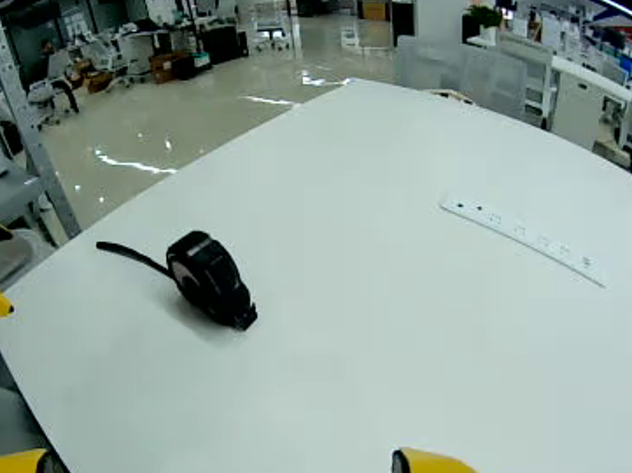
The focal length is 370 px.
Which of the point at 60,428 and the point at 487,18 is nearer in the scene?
the point at 60,428

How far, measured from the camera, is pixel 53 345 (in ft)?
1.110

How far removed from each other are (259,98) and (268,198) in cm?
325.6

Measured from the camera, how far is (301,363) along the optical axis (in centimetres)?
34.2

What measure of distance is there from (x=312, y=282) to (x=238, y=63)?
5228 mm

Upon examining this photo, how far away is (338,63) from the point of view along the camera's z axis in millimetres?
4605

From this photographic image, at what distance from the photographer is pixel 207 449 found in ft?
0.874

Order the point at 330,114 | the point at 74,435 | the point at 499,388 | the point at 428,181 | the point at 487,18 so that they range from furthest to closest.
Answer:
1. the point at 487,18
2. the point at 330,114
3. the point at 428,181
4. the point at 499,388
5. the point at 74,435

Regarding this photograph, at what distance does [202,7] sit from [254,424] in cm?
657.8

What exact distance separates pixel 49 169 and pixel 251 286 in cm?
77.6

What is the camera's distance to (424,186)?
601 millimetres

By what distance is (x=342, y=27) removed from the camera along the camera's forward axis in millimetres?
5804

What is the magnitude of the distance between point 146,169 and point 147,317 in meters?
2.363

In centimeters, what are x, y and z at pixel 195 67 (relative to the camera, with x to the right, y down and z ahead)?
(-146.5, -228.9, 436.7)

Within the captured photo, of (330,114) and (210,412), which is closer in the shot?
(210,412)

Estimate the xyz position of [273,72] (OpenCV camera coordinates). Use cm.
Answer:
(-42.7, -204.9, 429.3)

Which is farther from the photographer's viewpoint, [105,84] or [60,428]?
[105,84]

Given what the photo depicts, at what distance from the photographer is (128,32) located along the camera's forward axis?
4.324m

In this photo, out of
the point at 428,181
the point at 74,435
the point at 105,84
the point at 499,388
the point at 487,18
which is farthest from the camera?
the point at 105,84

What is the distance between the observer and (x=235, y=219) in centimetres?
52.6

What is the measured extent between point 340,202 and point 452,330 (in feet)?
0.860

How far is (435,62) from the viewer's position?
3.512ft

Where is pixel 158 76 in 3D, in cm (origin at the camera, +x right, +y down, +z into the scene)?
(-193.5, -218.4, 424.3)
